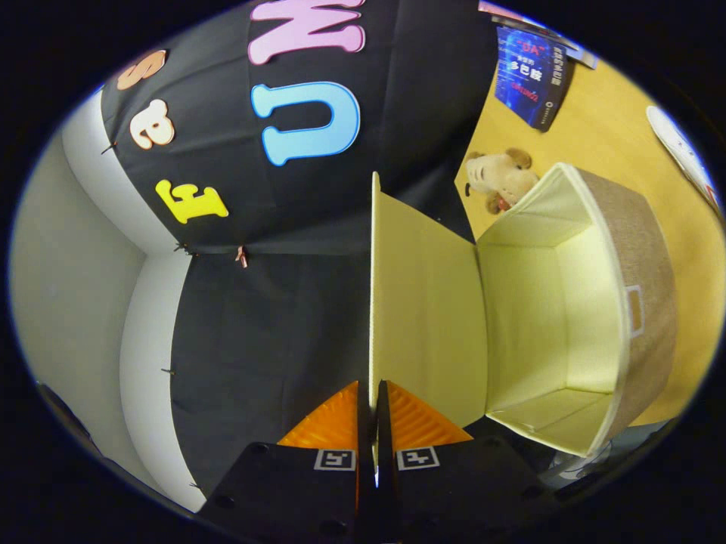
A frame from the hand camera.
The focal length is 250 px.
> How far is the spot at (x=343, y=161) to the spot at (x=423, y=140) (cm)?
Approx. 27.4 centimetres.
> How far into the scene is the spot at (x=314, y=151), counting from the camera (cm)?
Approx. 70.5 centimetres.
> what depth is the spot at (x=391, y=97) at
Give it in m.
Approx. 0.514 metres.
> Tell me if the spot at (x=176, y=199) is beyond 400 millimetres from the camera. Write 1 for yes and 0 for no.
1
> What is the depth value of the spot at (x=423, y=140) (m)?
Approx. 0.672 metres.
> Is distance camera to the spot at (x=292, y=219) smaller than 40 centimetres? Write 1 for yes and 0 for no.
0
